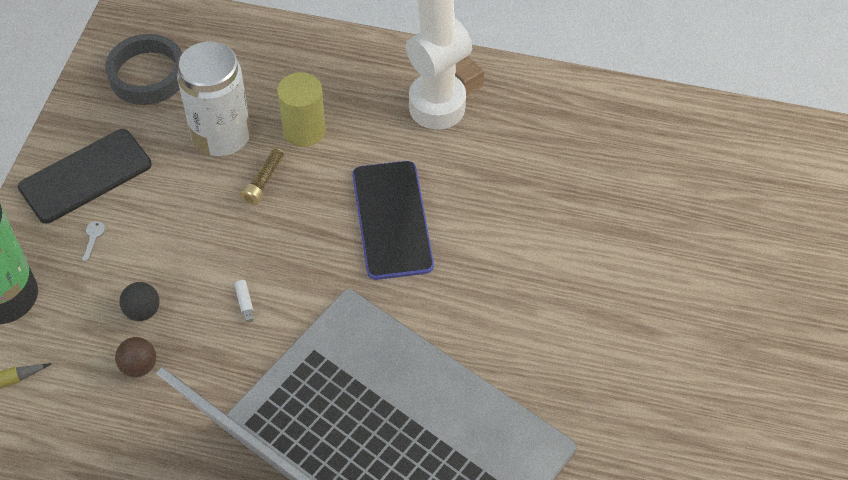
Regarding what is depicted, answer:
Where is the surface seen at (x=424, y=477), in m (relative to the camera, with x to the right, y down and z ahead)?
(0.001, 0.240, 1.285)

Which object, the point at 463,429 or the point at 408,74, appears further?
the point at 408,74

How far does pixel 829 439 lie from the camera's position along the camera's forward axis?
1327mm

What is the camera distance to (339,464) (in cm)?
129.2

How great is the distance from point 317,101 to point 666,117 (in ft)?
1.413

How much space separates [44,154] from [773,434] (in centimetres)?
89.7

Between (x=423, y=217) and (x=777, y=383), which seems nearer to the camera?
(x=777, y=383)

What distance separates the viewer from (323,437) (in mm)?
1310

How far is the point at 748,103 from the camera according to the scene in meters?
1.578

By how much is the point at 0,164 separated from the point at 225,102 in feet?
3.791

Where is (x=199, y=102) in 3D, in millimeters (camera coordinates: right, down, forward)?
(-254, -155, 1436)

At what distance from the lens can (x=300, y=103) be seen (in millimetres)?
1473

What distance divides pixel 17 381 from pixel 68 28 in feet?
4.758

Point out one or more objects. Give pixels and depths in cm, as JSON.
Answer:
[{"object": "ball", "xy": [139, 301], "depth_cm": 136.6}]

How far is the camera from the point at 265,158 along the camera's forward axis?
1523mm

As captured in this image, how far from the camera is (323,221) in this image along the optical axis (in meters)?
1.474

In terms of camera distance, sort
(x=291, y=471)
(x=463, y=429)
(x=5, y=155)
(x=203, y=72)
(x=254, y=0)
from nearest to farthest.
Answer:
(x=291, y=471), (x=463, y=429), (x=203, y=72), (x=5, y=155), (x=254, y=0)

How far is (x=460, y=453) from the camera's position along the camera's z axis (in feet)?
4.269
